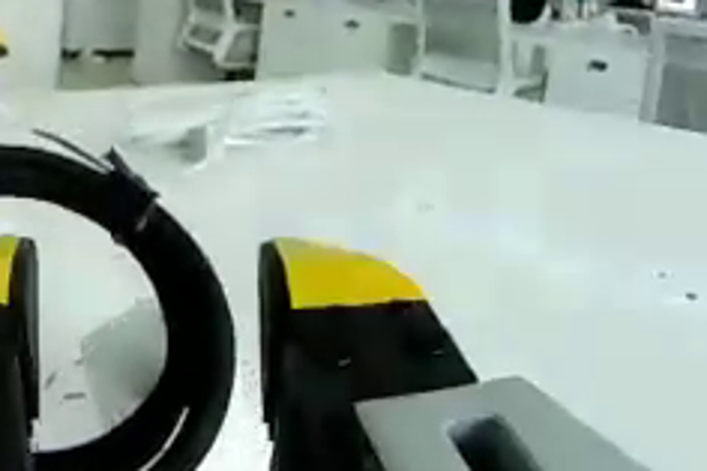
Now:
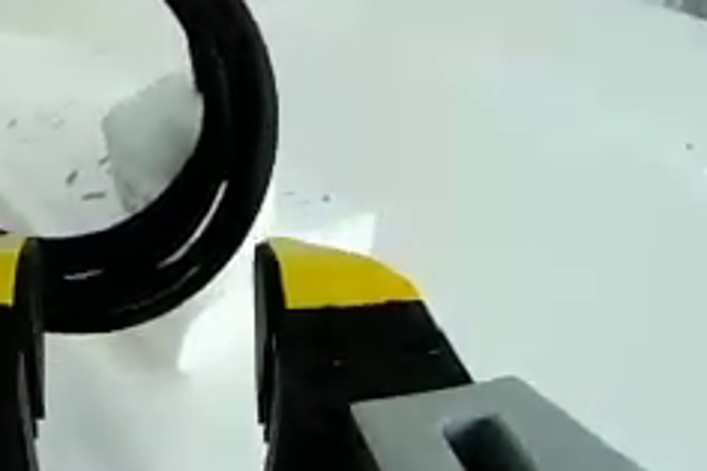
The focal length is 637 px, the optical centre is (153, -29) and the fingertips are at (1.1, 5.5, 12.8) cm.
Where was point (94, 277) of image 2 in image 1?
out of view
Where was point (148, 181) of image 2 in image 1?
[123, 397]
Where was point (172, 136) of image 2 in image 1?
[143, 359]
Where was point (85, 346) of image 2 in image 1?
out of view
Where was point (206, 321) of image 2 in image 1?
out of view
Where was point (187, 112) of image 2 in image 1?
[155, 339]
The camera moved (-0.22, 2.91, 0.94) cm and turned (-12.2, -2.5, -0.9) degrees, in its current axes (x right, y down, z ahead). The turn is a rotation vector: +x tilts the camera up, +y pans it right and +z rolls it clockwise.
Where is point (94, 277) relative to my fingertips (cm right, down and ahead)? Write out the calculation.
Match in image 1: out of view, so can't triangulate
Estimated depth ≈ 13.3 cm
Right of the camera ≈ -1.4 cm
Down from the camera ≈ 7.0 cm
Offset = (right, down, depth) - fingertips = (-1.4, 7.0, 13.3) - (1.1, 5.5, 12.8) = (-2.5, 1.5, 0.5) cm
Is that point where the fingertips would close? maybe
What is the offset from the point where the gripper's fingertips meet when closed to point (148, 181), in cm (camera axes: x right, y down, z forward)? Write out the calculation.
Match in image 1: (123, 397)
Lens distortion: too large to triangulate
Estimated depth ≈ 15.3 cm
Right of the camera ≈ -0.1 cm
Down from the camera ≈ 5.2 cm
Offset = (right, down, depth) - fingertips = (-0.1, 5.2, 15.3) - (1.1, 5.5, 12.8) = (-1.2, -0.3, 2.5) cm
Is that point where the fingertips would close? no
